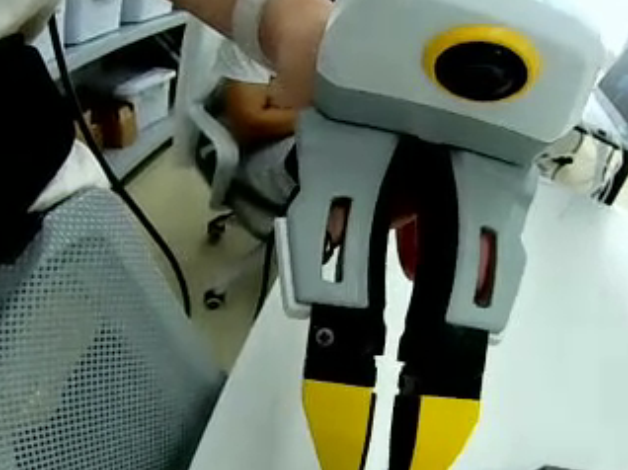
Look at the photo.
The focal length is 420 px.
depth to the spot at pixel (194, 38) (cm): 99.6
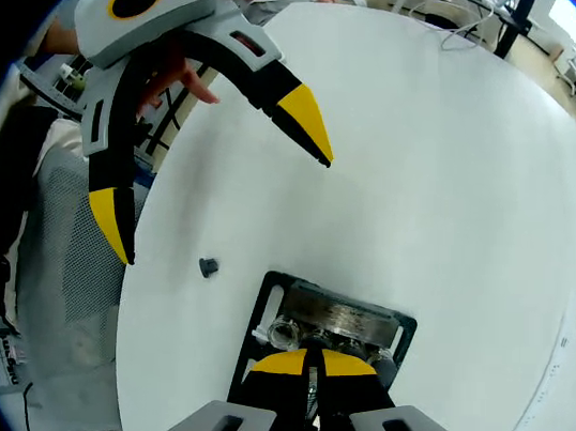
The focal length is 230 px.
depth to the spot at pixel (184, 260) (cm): 21.1
